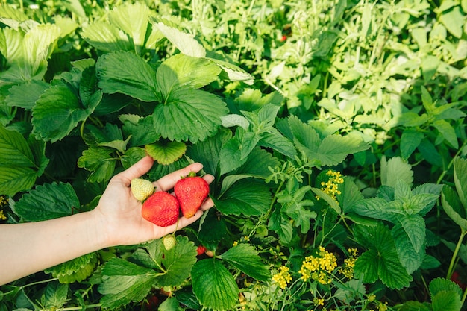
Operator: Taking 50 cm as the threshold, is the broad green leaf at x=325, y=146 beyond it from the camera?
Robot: Yes
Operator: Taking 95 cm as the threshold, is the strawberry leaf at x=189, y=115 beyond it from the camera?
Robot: No
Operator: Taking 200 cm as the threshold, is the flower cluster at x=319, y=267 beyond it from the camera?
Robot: No
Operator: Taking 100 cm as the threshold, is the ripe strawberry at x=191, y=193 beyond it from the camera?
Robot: No
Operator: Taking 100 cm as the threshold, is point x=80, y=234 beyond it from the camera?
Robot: No
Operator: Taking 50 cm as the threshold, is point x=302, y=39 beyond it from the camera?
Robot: Yes
